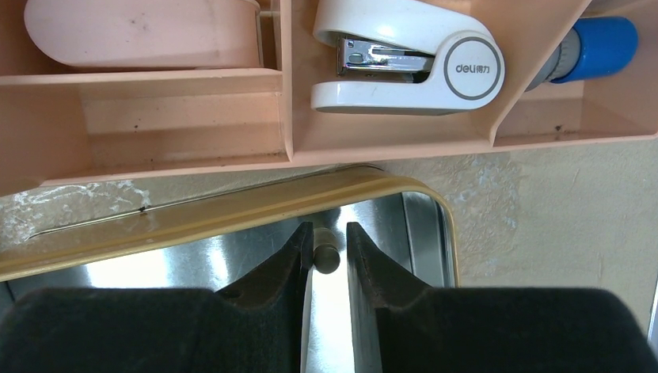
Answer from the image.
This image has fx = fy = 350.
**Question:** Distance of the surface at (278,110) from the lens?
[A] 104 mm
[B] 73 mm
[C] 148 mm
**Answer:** [C]

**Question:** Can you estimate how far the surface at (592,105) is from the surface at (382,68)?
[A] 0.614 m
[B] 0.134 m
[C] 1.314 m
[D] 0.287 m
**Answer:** [B]

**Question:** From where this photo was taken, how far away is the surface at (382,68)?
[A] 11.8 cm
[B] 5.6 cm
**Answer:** [A]

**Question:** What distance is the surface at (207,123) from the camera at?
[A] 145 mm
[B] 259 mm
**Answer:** [A]

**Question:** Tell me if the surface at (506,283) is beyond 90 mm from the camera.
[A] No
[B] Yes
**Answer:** [B]

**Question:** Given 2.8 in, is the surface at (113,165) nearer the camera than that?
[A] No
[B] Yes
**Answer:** [A]

